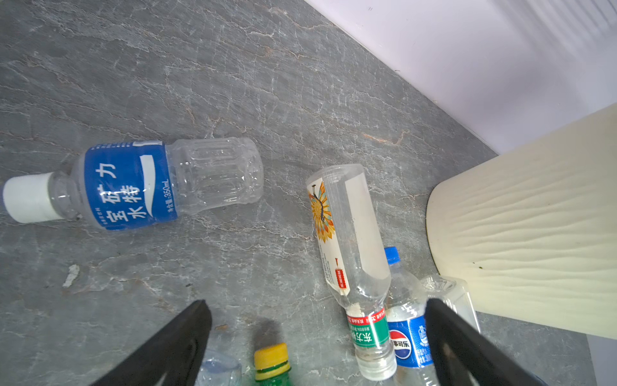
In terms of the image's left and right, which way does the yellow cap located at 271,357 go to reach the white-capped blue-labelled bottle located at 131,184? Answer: left
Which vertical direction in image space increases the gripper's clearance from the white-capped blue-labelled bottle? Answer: down
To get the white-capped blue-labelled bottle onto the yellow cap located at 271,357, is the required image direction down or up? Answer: down
